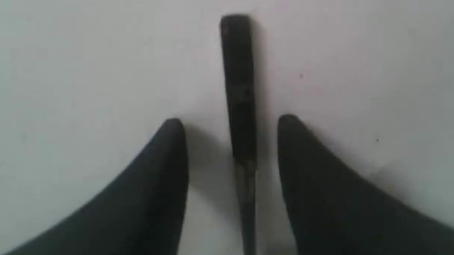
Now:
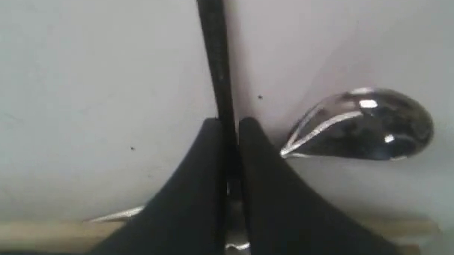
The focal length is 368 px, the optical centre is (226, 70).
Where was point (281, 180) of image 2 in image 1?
on the gripper
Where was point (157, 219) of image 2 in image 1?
on the gripper
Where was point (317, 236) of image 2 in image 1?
on the gripper
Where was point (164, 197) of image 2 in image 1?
on the gripper
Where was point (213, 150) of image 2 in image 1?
on the gripper
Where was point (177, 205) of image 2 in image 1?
on the gripper
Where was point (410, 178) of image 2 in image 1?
out of view
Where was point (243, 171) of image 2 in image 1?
on the gripper
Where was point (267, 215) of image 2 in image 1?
on the gripper
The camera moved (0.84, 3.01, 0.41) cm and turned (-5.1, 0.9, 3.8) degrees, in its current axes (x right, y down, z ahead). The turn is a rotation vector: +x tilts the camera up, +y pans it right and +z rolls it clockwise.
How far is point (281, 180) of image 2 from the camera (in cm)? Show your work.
In image 1: it moves with the camera, so can't triangulate
Depth ~ 8.9 cm
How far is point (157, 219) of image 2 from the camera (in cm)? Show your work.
In image 1: it moves with the camera, so can't triangulate
Depth ~ 7.3 cm
